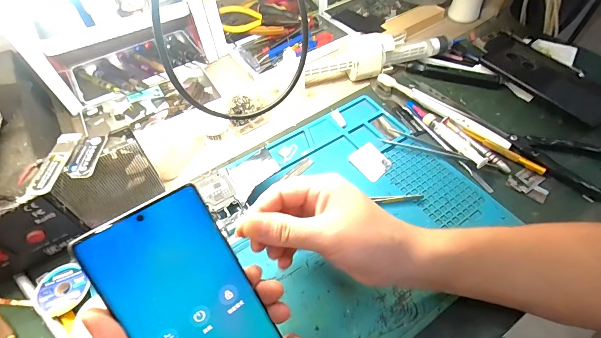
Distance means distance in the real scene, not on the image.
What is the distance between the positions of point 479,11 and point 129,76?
1.893 ft

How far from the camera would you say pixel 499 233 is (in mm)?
236

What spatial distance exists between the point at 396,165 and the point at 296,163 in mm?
116

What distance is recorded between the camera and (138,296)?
7.05 inches

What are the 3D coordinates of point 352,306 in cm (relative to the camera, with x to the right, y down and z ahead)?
(4.5, 11.9, 27.5)

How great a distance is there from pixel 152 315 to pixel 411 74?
0.435 metres

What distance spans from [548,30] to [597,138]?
26.1cm

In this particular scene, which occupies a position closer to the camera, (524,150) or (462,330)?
(462,330)

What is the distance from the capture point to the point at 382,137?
0.389m

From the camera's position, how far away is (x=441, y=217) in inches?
12.67

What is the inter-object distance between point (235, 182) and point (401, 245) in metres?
0.185

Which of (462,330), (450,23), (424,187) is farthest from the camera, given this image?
(450,23)

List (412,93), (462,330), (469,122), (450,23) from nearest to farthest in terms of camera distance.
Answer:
(462,330) → (469,122) → (412,93) → (450,23)

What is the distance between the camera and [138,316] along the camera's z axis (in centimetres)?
17.8

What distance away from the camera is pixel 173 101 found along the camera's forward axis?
44.2 centimetres

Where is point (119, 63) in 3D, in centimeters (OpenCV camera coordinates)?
(-29.2, -17.0, 51.1)

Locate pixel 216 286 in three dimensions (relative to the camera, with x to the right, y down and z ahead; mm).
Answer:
(-53, 74, 199)

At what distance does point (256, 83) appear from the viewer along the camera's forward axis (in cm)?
46.2

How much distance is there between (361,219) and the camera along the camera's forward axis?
0.223 m

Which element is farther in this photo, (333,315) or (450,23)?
(450,23)

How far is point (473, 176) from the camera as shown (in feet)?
1.151

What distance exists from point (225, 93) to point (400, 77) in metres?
0.251

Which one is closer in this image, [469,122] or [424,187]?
[424,187]
